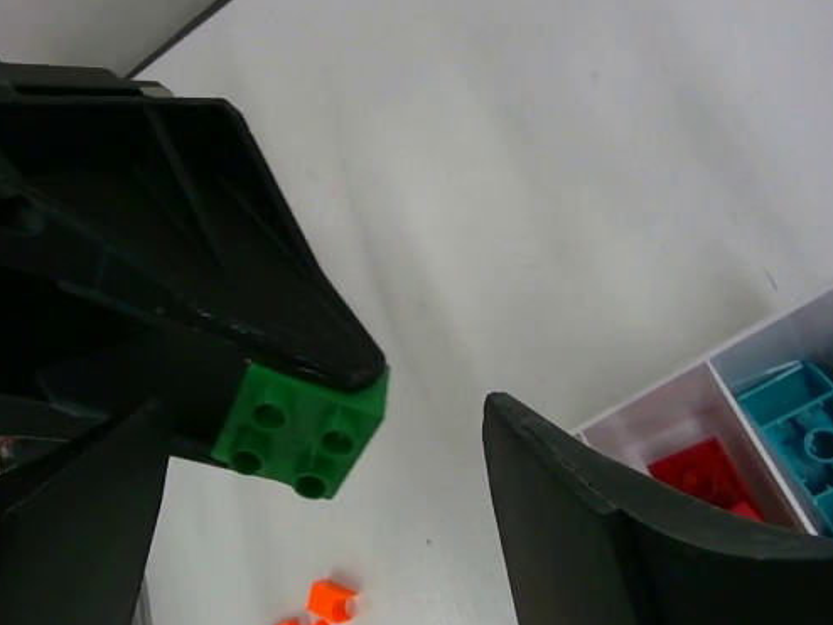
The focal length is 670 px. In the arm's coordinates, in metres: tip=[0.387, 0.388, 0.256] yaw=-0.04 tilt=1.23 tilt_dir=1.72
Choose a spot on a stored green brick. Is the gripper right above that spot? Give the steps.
Stored green brick: at (299, 433)
Where the gripper would land: (325, 411)
Error right in the picture ≈ -0.007 m
Error up in the picture ≈ -0.005 m
Picture right, in the arm's axes = (cos(yaw), sin(yaw)) = (cos(-0.04), sin(-0.04)) = (0.999, -0.040)
Picture up, in the arm's axes = (-sin(yaw), cos(yaw)) = (0.040, 0.999)
Move = error right · picture right + error up · picture up = -0.007 · (0.999, -0.040) + (-0.005) · (0.040, 0.999) = (-0.007, -0.005) m
Goal = tip + move = (0.387, 0.388) + (-0.007, -0.005) = (0.380, 0.383) m
Length of the move = √((-0.007)² + (-0.005)²) = 0.009 m
Lined up (within 0.02 m)? 0.009 < 0.02, so yes
